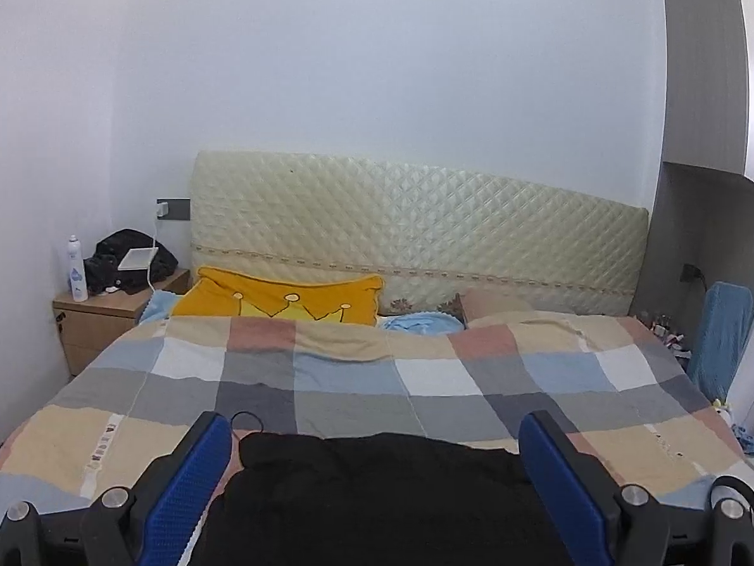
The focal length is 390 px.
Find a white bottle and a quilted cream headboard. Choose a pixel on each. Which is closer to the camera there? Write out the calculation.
White bottle: at (77, 273), depth ~ 102.9 cm
Quilted cream headboard: at (309, 218), depth ~ 128.9 cm
Compare the depths: 102.9 < 128.9
Closer to the camera: white bottle
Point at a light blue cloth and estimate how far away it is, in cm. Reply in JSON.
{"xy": [418, 322], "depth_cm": 126.2}
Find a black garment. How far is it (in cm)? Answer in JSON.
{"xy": [380, 548], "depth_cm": 36.0}
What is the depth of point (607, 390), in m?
0.958
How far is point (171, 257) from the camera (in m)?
1.414
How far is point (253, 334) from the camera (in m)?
1.004
